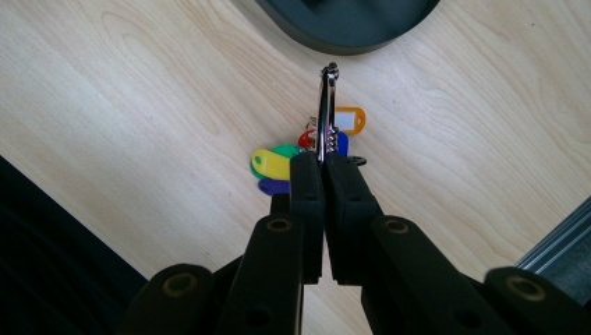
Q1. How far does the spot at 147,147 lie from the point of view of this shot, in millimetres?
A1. 245

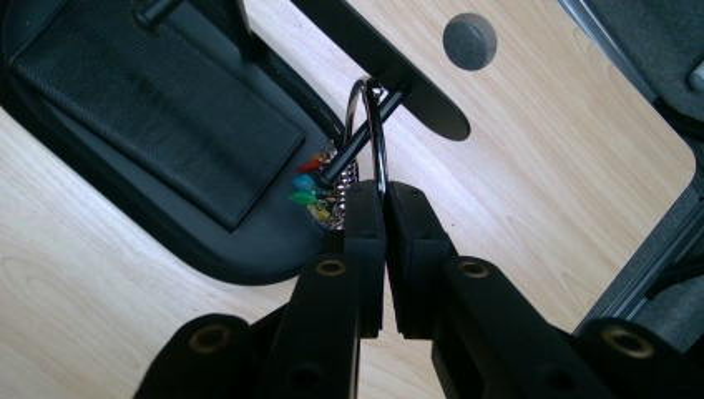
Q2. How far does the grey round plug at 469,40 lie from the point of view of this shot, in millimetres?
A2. 298

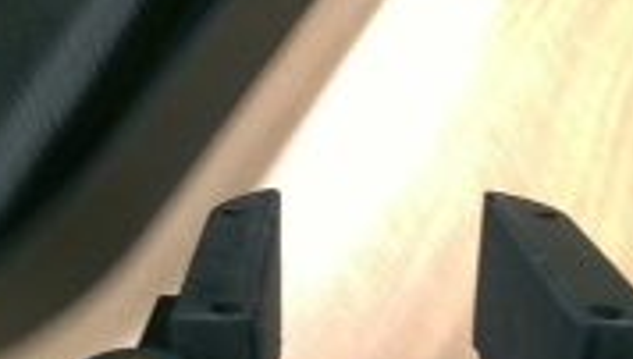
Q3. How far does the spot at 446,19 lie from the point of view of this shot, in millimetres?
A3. 174

